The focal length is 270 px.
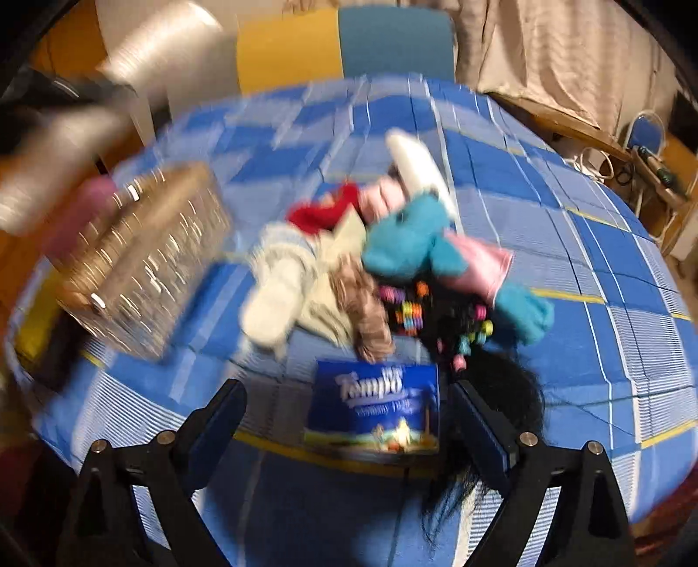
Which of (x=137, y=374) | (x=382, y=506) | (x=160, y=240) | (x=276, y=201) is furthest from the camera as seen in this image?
(x=276, y=201)

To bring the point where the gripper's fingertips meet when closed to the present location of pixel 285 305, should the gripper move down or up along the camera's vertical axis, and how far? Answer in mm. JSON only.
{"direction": "up", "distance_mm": 36}

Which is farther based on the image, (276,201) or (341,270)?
(276,201)

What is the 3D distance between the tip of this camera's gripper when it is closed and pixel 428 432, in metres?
0.053

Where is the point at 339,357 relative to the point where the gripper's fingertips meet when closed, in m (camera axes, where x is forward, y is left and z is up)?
(0.058, 0.007, -0.001)

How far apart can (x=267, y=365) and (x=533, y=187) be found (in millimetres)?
404

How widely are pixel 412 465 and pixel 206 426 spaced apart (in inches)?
4.85

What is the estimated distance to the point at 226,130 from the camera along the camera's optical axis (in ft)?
1.719

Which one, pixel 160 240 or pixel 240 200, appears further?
pixel 240 200

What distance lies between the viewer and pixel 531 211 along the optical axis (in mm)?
261

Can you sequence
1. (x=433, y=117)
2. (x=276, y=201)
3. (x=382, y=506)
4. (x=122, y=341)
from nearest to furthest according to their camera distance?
(x=382, y=506), (x=122, y=341), (x=276, y=201), (x=433, y=117)

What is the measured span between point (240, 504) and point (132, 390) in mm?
148

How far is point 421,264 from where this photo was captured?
0.575 feet

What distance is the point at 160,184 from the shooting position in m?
0.191

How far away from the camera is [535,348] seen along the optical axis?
171 millimetres

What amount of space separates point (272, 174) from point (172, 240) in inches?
9.25

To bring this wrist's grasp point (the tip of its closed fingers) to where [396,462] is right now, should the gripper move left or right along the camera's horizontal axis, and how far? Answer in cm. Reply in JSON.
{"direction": "right", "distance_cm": 2.9}

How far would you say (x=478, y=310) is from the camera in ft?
0.513

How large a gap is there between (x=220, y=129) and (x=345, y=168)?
45.6 centimetres

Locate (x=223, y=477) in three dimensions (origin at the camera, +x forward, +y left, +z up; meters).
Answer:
(0.140, 0.084, -0.117)

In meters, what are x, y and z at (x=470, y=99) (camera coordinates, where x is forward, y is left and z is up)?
(0.462, -0.303, 0.505)

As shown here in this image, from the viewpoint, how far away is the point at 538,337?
0.145 metres

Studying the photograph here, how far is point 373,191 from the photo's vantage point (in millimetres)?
236

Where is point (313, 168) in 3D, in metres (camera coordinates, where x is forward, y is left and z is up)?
(0.354, 0.048, 0.199)

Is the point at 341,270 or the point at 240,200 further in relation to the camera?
the point at 240,200

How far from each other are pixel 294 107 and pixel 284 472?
31.97 inches

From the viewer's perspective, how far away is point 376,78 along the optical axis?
1.912 ft
